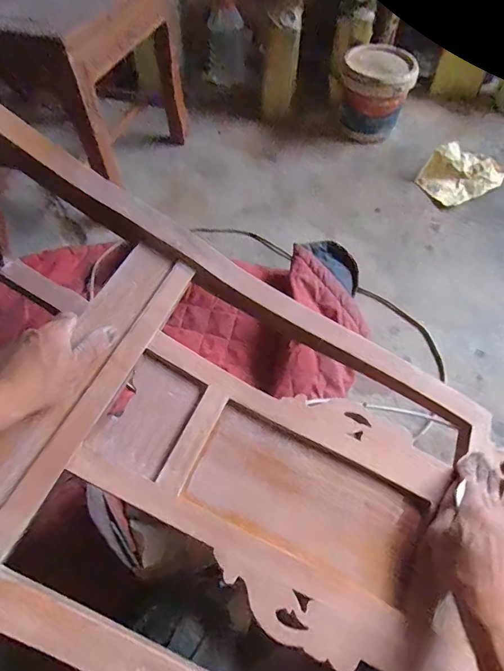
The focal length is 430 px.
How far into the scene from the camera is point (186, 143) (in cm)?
123.7

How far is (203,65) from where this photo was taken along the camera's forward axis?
1324 millimetres

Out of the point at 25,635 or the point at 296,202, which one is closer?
the point at 25,635

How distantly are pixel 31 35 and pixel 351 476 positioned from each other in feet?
4.15

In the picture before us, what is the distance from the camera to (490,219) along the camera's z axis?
1.09 metres

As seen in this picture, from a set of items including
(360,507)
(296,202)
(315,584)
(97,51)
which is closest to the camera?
(315,584)

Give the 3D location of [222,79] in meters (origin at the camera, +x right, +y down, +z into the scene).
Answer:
(-0.094, -0.815, 1.358)

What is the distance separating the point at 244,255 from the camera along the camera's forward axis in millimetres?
1003

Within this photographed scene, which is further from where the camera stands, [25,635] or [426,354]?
[426,354]

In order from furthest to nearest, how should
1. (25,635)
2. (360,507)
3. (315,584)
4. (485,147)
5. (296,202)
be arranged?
(485,147), (296,202), (360,507), (315,584), (25,635)

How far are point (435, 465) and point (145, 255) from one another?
0.43 meters

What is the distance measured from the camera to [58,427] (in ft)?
1.34

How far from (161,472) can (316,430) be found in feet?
0.60

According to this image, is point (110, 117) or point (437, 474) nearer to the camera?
point (437, 474)

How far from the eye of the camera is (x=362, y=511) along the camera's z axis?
474 mm

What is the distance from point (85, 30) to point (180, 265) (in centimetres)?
55.6

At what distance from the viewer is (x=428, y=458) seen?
51.1cm

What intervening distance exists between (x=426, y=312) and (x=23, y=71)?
122.8 centimetres

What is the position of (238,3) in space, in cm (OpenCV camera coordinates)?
(-4.0, -96.7, 124.0)

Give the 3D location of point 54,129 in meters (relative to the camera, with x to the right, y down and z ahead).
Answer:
(-0.676, -0.707, 1.464)

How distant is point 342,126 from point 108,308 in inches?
39.70

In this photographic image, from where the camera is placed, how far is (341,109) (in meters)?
1.18

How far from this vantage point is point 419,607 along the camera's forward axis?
1.406 feet
